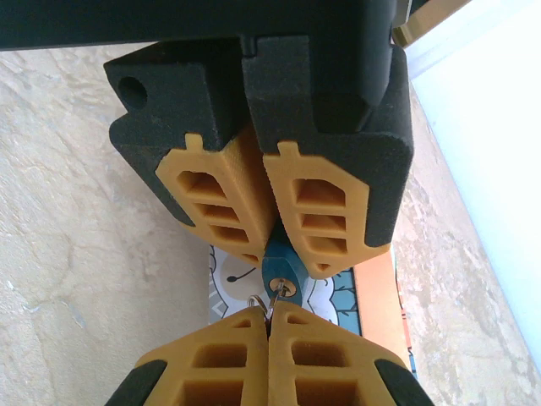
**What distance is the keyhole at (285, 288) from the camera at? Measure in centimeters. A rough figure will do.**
10 cm

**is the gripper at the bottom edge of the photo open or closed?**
it looks closed, with its two fingertips pressed together.

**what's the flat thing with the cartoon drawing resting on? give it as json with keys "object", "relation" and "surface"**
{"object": "flat thing with cartoon drawing", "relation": "on", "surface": "beige marbled surface"}

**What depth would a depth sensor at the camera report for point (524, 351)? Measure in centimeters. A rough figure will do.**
49 cm

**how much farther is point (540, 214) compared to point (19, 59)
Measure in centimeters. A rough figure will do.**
35 cm

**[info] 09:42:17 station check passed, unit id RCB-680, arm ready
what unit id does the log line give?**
the unit id is RCB-680.

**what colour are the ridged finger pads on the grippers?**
they're a yellow-orange colour.

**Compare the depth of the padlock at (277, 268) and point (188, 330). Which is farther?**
point (188, 330)

